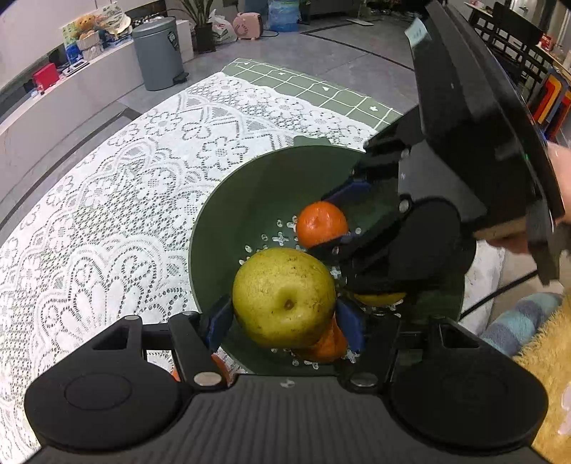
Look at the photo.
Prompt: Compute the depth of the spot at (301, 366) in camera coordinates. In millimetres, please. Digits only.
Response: 190

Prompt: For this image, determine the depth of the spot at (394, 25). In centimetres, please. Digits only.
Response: 251.6

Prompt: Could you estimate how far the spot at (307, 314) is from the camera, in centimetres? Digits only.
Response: 12.2

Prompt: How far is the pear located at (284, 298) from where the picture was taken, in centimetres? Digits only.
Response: 12.4

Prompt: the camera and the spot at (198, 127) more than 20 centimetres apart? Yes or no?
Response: Yes.

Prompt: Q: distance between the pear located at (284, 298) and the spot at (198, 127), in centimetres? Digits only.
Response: 33.0

